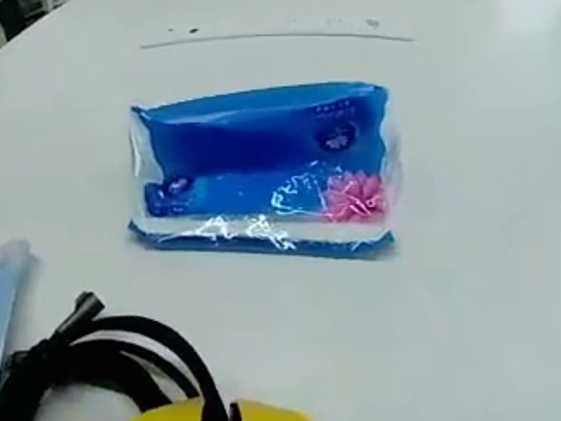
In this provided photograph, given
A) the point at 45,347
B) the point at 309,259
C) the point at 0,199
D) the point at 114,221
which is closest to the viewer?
the point at 45,347

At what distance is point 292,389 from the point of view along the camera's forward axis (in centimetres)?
12.1

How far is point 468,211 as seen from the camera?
172 mm

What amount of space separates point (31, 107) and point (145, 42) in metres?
0.146

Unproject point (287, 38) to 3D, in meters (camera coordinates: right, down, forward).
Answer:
(0.012, -0.166, 0.328)

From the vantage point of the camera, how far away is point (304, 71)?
27.6cm

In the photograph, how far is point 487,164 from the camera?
196 millimetres

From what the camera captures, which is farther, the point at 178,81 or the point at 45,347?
the point at 178,81

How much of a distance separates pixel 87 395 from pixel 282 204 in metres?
0.122

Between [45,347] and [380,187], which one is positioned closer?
[45,347]

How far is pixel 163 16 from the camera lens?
43.0 centimetres

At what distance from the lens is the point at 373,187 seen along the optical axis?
0.572 feet

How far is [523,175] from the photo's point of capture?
0.622 ft

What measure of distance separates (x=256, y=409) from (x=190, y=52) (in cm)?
32.3

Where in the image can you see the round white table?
(560, 287)

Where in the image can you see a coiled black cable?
[85,390]

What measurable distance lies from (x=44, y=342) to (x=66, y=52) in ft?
1.423

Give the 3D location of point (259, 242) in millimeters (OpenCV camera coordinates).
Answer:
(-9, 14, 164)

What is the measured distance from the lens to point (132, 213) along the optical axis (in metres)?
0.184
